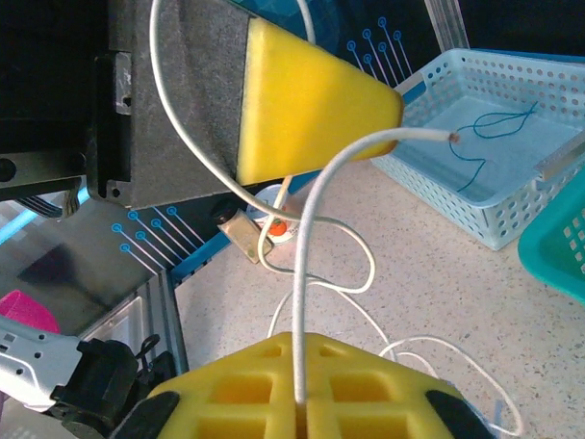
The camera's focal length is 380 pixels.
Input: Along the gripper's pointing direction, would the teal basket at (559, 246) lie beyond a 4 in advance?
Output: Yep.
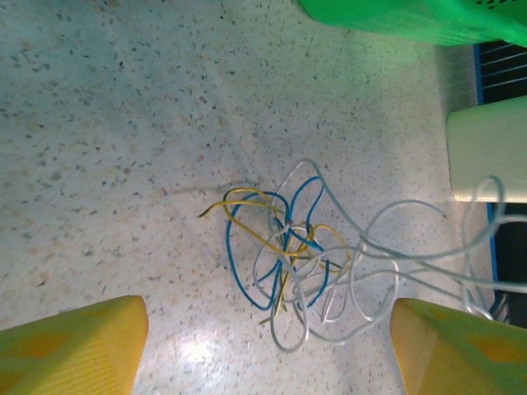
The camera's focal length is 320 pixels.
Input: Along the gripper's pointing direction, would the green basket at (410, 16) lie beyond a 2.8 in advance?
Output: Yep.
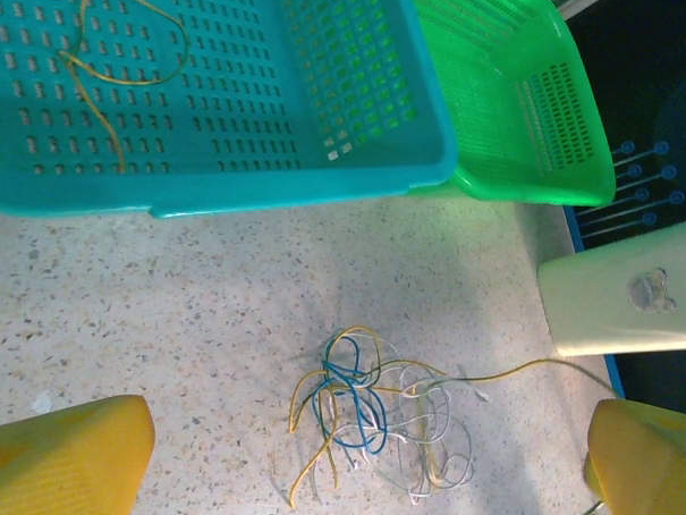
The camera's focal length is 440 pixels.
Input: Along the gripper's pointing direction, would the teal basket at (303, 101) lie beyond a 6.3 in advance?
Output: Yep.
